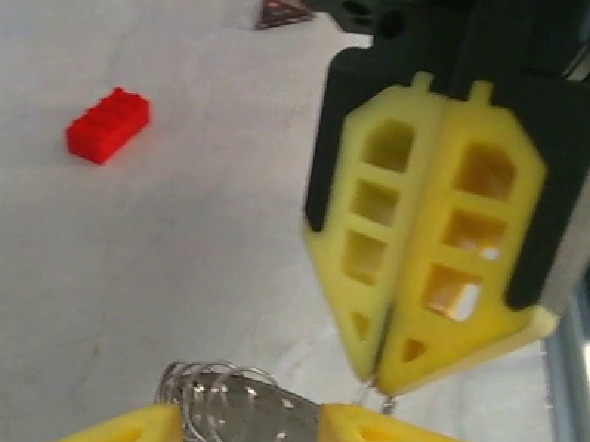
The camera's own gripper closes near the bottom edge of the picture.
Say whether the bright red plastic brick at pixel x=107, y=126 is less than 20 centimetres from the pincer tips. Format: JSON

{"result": false}

